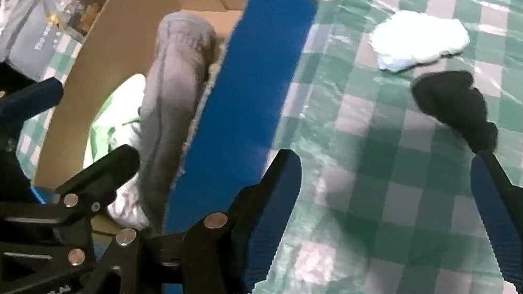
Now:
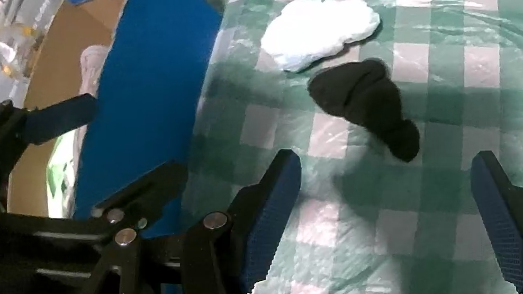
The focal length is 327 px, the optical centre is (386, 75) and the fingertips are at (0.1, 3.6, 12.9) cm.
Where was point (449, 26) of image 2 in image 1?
[518, 53]
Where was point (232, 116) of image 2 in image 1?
[328, 103]
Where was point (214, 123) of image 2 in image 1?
[310, 107]
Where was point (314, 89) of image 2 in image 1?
[419, 89]
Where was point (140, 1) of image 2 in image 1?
out of view
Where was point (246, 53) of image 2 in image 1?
[343, 48]
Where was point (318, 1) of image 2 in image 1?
[423, 16]
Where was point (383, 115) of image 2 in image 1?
[474, 118]
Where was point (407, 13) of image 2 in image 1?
[487, 38]
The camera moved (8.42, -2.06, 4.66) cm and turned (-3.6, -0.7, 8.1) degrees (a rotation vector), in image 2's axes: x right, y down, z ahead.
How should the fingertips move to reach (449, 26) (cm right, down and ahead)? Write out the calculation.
Same point in image 1: (518, 53)
Lens distortion: too large to triangulate
Depth by eye ≈ 27.6 cm
Right of the camera = (x − centre x) × depth ÷ focal length = (449 − 386) × 27.6 ÷ 327 = 5.3 cm
Down from the camera = (y − centre y) × depth ÷ focal length = (26 − 75) × 27.6 ÷ 327 = -4.1 cm
Offset = (right, down, depth) − fingertips = (5.3, -4.1, 27.6) − (0.1, 3.6, 12.9) = (5.2, -7.7, 14.7) cm
Would the fingertips close on that exact spot? no
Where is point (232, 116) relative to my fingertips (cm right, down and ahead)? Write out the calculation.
Same point in image 1: (328, 103)
Lens distortion: too large to triangulate
Depth by eye ≈ 25.8 cm
Right of the camera ≈ -13.3 cm
Down from the camera ≈ 3.5 cm
Offset = (right, down, depth) − fingertips = (-13.3, 3.5, 25.8) − (0.1, 3.6, 12.9) = (-13.4, -0.1, 12.9) cm
Would the fingertips close on that exact spot? no
